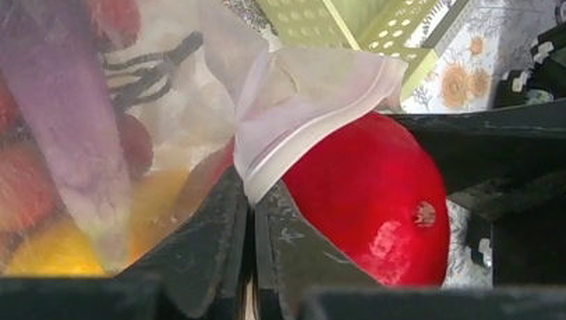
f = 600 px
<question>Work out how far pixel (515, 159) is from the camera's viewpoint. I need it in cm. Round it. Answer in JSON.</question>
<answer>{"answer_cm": 20}</answer>
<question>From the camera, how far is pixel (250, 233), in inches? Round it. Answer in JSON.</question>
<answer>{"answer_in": 4}</answer>
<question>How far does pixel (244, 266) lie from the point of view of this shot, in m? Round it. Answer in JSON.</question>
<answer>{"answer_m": 0.10}</answer>
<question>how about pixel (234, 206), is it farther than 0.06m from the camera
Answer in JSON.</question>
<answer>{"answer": true}</answer>
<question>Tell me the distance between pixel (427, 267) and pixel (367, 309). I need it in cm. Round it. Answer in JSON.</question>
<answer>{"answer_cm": 13}</answer>
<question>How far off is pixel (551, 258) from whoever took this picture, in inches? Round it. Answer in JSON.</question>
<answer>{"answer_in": 8}</answer>
